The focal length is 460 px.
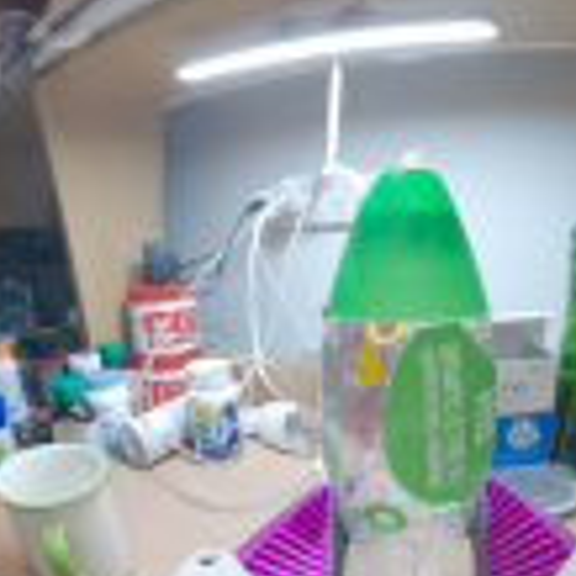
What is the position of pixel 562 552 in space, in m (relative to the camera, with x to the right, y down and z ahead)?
(0.060, 0.063, 0.081)

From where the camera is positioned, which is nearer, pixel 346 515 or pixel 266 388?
pixel 346 515

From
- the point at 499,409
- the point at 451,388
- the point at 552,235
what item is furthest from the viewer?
the point at 552,235

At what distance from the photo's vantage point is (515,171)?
540mm

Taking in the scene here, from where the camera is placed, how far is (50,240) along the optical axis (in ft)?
2.330

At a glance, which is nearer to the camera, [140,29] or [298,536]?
[298,536]

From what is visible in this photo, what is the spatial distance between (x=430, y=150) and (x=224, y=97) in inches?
13.54

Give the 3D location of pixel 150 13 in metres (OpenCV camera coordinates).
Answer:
(-0.142, -0.244, 0.352)

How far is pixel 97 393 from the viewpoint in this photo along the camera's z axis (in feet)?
1.553

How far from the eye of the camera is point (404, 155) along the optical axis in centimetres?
61.7

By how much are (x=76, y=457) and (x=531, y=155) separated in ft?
1.992

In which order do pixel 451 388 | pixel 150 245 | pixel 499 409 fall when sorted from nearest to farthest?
pixel 451 388
pixel 499 409
pixel 150 245

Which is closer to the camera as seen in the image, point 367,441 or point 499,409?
point 367,441

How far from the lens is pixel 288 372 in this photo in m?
0.585

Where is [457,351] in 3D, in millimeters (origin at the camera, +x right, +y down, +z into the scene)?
(39, 15, 103)

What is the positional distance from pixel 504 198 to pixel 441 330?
52.8cm

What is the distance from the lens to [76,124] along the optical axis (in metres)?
0.546

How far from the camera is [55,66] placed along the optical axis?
0.439 metres

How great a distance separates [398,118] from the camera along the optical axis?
61.5 centimetres

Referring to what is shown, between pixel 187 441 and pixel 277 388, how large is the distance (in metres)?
0.136

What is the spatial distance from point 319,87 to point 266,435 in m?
0.479

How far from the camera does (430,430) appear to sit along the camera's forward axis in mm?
104

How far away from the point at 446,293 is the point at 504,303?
532 millimetres
